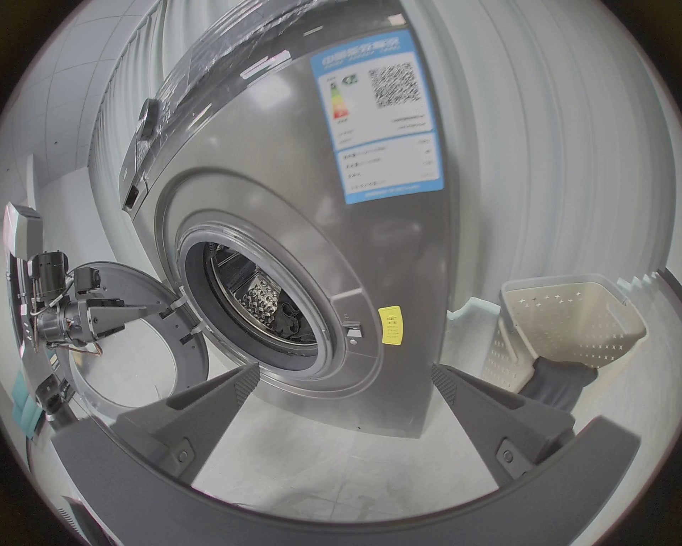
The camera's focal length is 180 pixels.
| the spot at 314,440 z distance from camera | 43.7 cm. |
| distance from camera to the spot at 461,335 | 63.2 cm. |
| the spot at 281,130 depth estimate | 10.9 cm. |
